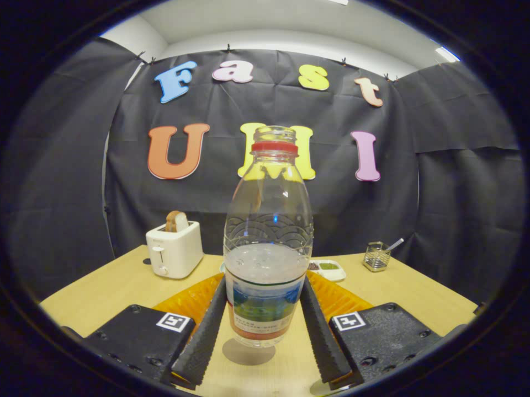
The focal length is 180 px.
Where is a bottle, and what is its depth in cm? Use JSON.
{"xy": [268, 237], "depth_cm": 9.6}
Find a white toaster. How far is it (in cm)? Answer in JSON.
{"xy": [175, 246], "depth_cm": 43.4}
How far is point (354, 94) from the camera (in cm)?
76.9
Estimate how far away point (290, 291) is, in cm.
10.0
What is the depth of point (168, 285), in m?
0.406
